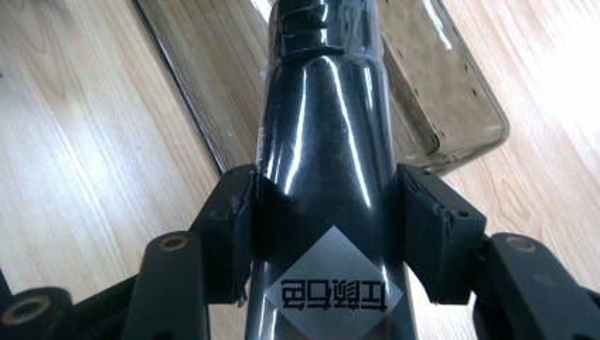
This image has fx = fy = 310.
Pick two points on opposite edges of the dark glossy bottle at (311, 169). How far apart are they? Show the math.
Actual size ≈ 3.9 cm
Opposite edges: (258, 169), (394, 169)
Size in the image = 394 - 258 = 136 px
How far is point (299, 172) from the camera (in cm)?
8.3
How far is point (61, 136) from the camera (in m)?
0.241
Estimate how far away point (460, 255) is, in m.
0.071
